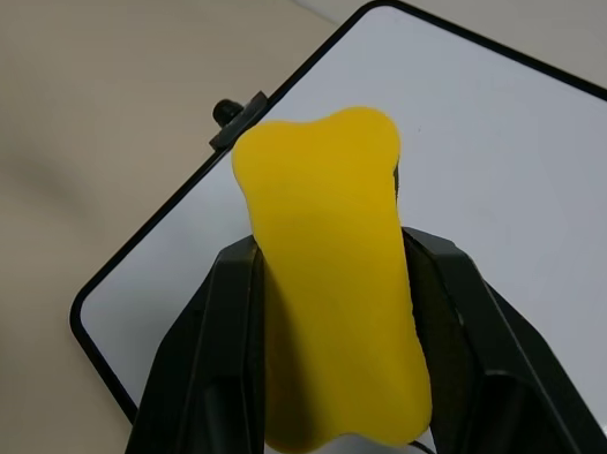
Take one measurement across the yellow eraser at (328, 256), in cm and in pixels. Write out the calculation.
True size ~ 6.2 cm
Edge pixels: (312, 122), (350, 432)
Apparent size = sqrt((350 - 312)**2 + (432 - 122)**2) = 312 px
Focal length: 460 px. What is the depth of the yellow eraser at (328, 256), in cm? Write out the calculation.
Depth = focal length * true size / apparent size = 460 * 6.2 / 312 = 9.1 cm
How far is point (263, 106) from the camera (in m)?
0.20
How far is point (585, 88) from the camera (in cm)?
16.3
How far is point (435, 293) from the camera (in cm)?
7.8
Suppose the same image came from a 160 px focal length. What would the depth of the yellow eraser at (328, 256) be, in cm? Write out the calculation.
Depth = focal length * true size / apparent size = 160 * 6.2 / 312 = 3.2 cm
